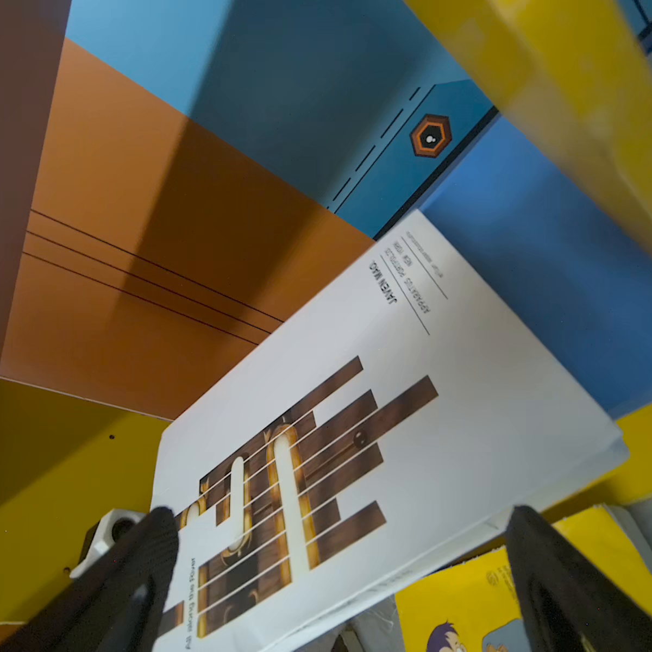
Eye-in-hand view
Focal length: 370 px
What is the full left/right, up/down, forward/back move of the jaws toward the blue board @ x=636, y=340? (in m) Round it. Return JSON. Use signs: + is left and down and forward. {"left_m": -0.12, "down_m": -0.01, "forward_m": 0.06}
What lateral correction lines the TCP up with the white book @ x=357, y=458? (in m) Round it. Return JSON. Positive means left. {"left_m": -0.01}
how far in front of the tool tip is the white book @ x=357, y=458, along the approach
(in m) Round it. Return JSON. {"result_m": 0.07}
